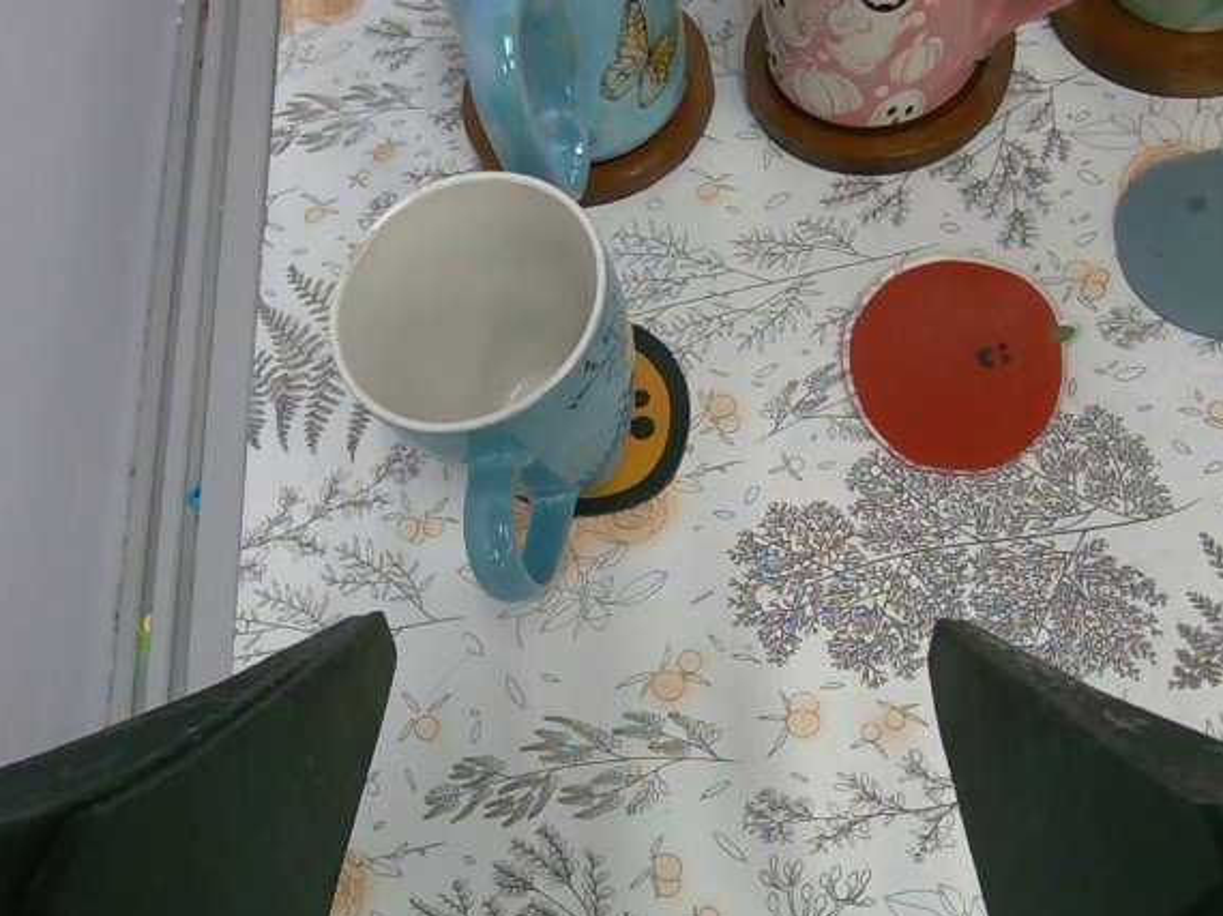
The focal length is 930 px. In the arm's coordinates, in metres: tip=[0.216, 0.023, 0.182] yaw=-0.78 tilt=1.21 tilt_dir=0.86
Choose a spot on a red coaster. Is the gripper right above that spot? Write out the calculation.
Red coaster: at (958, 359)
Going straight down, the gripper lands at: (745, 744)
Gap right in the picture ≈ 0.081 m
Gap up in the picture ≈ 0.138 m
Picture right, in the arm's axes = (cos(yaw), sin(yaw)) = (cos(-0.78), sin(-0.78)) = (0.711, -0.703)
Picture up, in the arm's axes = (-sin(yaw), cos(yaw)) = (0.703, 0.711)
Move = gap right · picture right + gap up · picture up = 0.081 · (0.711, -0.703) + 0.138 · (0.703, 0.711) = (0.155, 0.041) m
Goal = tip + move = (0.216, 0.023) + (0.155, 0.041) = (0.371, 0.064) m
Length of the move = √(0.155² + 0.041²) = 0.160 m
Lined up (within 0.02 m)? 0.160 ≥ 0.02, so no
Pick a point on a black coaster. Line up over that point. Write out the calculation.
Black coaster: at (651, 421)
Going straight down, the gripper lands at: (745, 744)
Gap right in the picture ≈ -0.033 m
Gap up in the picture ≈ 0.120 m
Picture right, in the arm's axes = (cos(yaw), sin(yaw)) = (cos(-0.78), sin(-0.78)) = (0.711, -0.703)
Picture up, in the arm's axes = (-sin(yaw), cos(yaw)) = (0.703, 0.711)
Move = gap right · picture right + gap up · picture up = -0.033 · (0.711, -0.703) + 0.120 · (0.703, 0.711) = (0.061, 0.109) m
Goal = tip + move = (0.216, 0.023) + (0.061, 0.109) = (0.277, 0.132) m
Length of the move = √(0.061² + 0.109²) = 0.125 m
Lined up before moving (within 0.02 m)? 0.125 ≥ 0.02, so no
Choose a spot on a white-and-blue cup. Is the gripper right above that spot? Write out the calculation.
White-and-blue cup: at (481, 342)
Going straight down, the gripper lands at: (745, 744)
Gap right in the picture ≈ -0.084 m
Gap up in the picture ≈ 0.132 m
Picture right, in the arm's axes = (cos(yaw), sin(yaw)) = (cos(-0.78), sin(-0.78)) = (0.711, -0.703)
Picture up, in the arm's axes = (-sin(yaw), cos(yaw)) = (0.703, 0.711)
Move = gap right · picture right + gap up · picture up = -0.084 · (0.711, -0.703) + 0.132 · (0.703, 0.711) = (0.033, 0.153) m
Goal = tip + move = (0.216, 0.023) + (0.033, 0.153) = (0.249, 0.176) m
Length of the move = √(0.033² + 0.153²) = 0.157 m
Lined up (within 0.02 m)? 0.157 ≥ 0.02, so no
